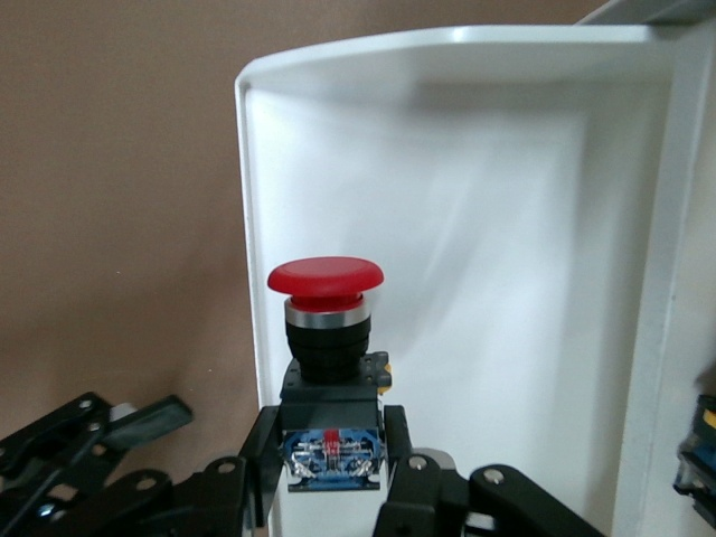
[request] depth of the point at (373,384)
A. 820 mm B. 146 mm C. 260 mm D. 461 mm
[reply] B
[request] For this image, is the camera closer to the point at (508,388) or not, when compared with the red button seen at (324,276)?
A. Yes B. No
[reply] B
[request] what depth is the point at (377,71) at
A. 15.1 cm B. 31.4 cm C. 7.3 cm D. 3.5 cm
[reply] A
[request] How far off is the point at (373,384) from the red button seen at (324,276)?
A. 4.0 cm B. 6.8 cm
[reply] A
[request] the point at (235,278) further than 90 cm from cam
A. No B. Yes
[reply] A
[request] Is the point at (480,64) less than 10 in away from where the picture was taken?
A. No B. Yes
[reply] B
